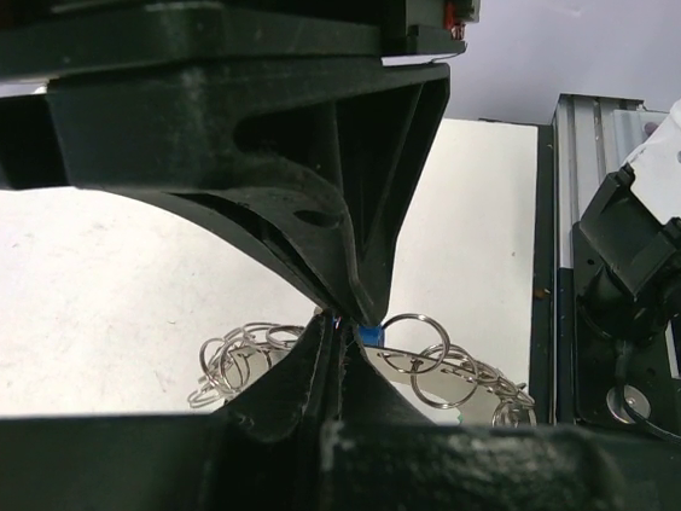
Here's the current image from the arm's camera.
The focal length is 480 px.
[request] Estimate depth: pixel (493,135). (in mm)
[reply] 552 mm
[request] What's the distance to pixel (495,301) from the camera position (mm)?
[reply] 417 mm
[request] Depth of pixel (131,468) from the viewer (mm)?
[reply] 31 mm
